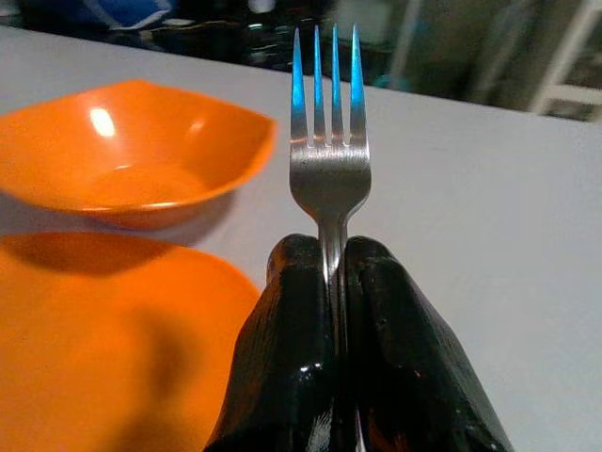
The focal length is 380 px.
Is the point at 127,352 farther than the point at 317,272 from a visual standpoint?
Yes

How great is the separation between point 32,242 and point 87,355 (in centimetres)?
8.8

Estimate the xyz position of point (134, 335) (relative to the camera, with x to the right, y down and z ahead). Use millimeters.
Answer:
(-82, 56, 189)

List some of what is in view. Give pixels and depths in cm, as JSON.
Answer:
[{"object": "metal fork", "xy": [327, 156], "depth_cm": 11.6}]

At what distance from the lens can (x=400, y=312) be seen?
0.065 metres

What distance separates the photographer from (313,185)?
4.38 inches

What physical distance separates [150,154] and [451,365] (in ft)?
0.983

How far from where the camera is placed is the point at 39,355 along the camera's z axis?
0.577 feet

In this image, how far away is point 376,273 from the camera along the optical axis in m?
0.074

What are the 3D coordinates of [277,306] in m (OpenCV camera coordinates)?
(-0.004, 0.015, 0.067)

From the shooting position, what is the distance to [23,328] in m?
0.186

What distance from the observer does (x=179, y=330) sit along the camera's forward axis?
0.630ft

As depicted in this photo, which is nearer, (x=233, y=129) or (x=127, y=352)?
(x=127, y=352)

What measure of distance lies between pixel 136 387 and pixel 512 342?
0.199 meters

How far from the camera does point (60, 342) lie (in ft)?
0.597

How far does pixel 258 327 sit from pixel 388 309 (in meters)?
0.023

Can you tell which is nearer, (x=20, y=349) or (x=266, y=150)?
(x=20, y=349)

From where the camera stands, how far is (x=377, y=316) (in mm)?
65
